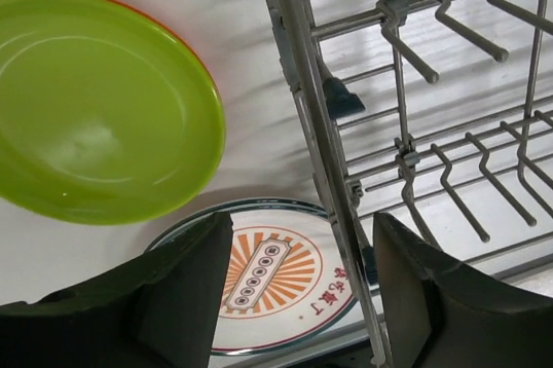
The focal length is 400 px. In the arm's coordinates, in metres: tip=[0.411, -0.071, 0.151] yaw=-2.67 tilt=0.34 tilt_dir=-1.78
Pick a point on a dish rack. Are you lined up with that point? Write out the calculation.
Dish rack: pixel (551, 159)
Spot straight below the gripper: (260, 80)
Offset right in the image ≈ 0.256 m
Offset up in the image ≈ -0.101 m
Image right, in the arm's axes = (cos(yaw), sin(yaw)) = (cos(-2.67), sin(-2.67)) = (-0.891, -0.454)
Image up, in the arm's axes = (-sin(yaw), cos(yaw)) = (0.454, -0.891)
Move = offset right * image right + offset up * image up = 0.256 * (-0.891, -0.454) + (-0.101) * (0.454, -0.891) = (-0.274, -0.026) m
Goal = tip + move = (0.411, -0.071) + (-0.274, -0.026) = (0.137, -0.097) m
Distance to move = sqrt((-0.274)^2 + (-0.026)^2) = 0.275 m
Lined up (within 0.02 m)? 0.275 >= 0.02, so no
